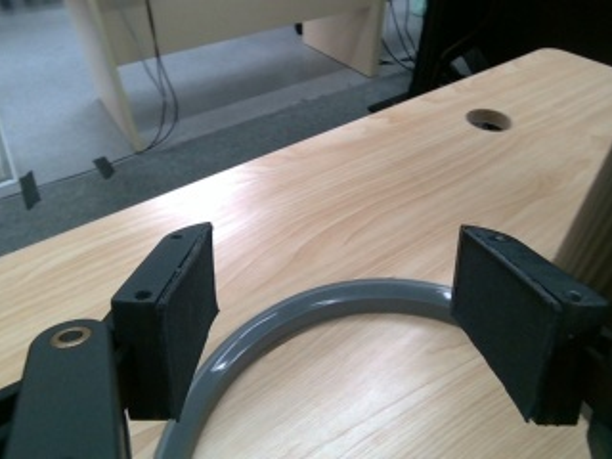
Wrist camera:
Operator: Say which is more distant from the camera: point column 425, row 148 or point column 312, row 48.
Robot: Point column 312, row 48.
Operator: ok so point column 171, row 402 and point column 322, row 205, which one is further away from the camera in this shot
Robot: Point column 322, row 205.
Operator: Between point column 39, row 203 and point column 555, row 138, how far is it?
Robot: About 1.498 metres.
